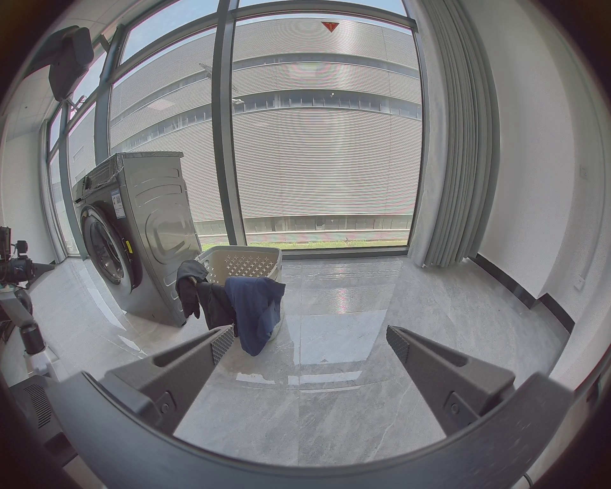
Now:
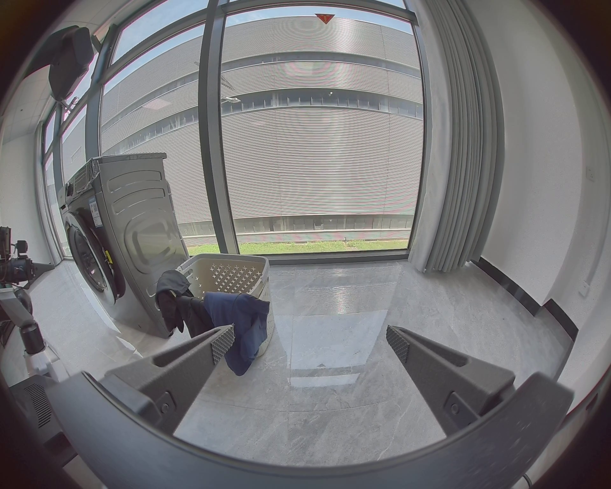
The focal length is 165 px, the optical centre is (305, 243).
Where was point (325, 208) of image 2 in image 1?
[330, 206]
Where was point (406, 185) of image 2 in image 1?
[405, 186]
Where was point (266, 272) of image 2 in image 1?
[280, 260]
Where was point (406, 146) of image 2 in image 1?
[406, 147]
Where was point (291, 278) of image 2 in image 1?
[297, 272]
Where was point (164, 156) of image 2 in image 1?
[181, 154]
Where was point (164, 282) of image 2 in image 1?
[184, 270]
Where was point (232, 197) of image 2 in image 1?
[240, 196]
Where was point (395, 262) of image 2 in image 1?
[396, 258]
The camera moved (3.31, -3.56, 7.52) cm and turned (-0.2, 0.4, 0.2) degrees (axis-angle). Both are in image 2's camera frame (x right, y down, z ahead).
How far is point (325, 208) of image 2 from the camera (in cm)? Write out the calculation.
Match in image 1: (330, 206)
Lens distortion: small
Without the rotation = (330, 206) rotated by (0.2, -0.4, -0.2) degrees = (329, 205)
Disparity in x = 329 − 325 = 4 px, too small to triangulate
Estimated depth ≈ 116.3 cm
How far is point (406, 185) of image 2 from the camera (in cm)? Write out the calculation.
Match in image 1: (405, 186)
Lens distortion: too large to triangulate
Estimated depth ≈ 109.4 cm
